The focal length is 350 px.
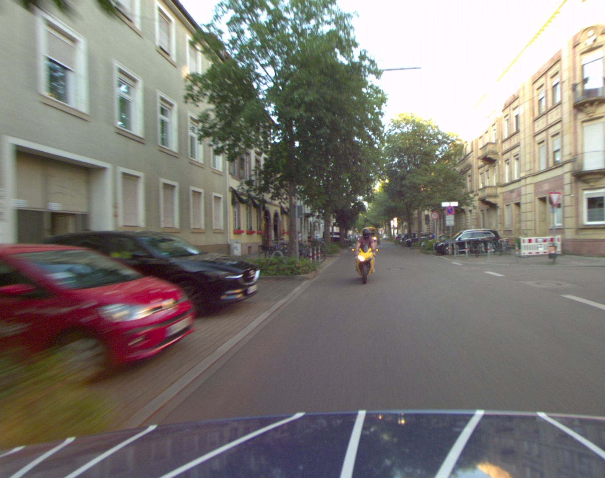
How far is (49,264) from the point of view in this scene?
4900 mm

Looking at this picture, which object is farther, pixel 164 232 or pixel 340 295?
pixel 164 232

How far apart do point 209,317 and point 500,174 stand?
87.4 ft

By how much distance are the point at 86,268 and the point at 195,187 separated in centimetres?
1394

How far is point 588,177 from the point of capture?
1495 centimetres

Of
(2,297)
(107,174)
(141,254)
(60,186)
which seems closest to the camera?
(2,297)

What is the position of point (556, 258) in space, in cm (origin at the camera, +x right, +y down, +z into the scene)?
(1330, 104, 1610)

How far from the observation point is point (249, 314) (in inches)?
308

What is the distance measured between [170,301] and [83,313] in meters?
1.16

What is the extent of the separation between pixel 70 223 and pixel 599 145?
22.6m

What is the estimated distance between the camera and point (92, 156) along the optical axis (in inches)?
486

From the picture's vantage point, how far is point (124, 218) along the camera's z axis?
14.0 metres

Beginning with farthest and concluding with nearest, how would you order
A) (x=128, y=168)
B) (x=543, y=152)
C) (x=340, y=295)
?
(x=543, y=152), (x=128, y=168), (x=340, y=295)

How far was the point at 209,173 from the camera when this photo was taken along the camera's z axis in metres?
20.4

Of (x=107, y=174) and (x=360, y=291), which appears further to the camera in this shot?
(x=107, y=174)

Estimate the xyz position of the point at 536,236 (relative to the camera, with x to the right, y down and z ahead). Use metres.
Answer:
(15.35, -0.18, 20.44)

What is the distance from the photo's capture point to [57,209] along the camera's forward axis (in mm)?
11870

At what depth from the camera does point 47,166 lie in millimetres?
11572

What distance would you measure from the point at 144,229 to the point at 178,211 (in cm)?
263

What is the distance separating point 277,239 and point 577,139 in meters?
25.3

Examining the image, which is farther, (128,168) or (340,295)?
(128,168)

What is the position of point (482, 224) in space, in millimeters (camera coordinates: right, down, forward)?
(17723, -1404, 31409)

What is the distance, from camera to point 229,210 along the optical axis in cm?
2301
